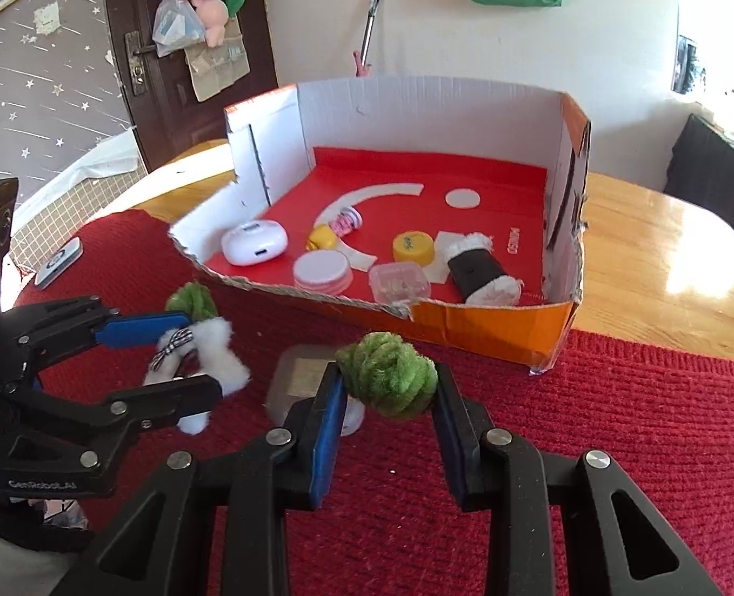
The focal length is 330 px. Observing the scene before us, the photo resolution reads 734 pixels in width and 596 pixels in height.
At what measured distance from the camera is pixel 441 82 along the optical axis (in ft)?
0.807

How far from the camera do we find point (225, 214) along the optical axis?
0.267 m

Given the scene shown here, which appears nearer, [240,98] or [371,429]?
[371,429]

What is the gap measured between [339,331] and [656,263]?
0.265 m

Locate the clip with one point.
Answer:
(221, 354)

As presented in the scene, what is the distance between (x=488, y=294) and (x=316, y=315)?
0.106m

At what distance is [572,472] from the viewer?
65 mm

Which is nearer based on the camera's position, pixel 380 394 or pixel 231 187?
pixel 380 394

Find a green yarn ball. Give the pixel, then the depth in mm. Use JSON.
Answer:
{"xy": [388, 373], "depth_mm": 105}

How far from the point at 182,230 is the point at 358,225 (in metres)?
0.143

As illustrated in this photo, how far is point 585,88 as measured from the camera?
28.40 inches

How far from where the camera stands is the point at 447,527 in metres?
0.118

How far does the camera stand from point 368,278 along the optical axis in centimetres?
21.1

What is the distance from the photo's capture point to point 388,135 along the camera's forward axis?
30.2 centimetres

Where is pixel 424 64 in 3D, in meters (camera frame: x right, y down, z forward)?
(0.181, -0.796, 0.915)

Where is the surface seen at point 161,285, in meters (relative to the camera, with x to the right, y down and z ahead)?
(-0.189, -0.011, 0.263)

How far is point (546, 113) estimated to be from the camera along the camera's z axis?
219 millimetres

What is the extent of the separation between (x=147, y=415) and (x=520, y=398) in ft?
0.587

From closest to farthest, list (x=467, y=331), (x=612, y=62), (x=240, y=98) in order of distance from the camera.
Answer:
(x=467, y=331) < (x=612, y=62) < (x=240, y=98)
